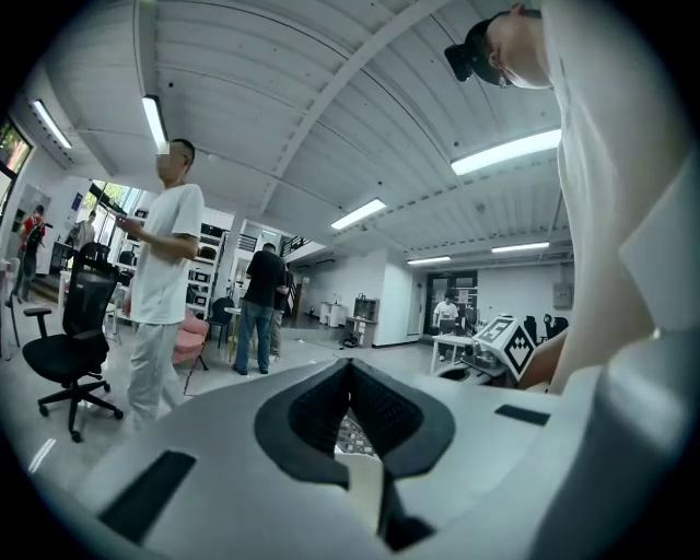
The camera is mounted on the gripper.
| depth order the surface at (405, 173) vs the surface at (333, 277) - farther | surface at (333, 277) |
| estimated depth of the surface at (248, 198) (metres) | 2.89 |
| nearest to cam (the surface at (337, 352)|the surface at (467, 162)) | surface at (467, 162) |
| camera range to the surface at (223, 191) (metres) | 2.61 |
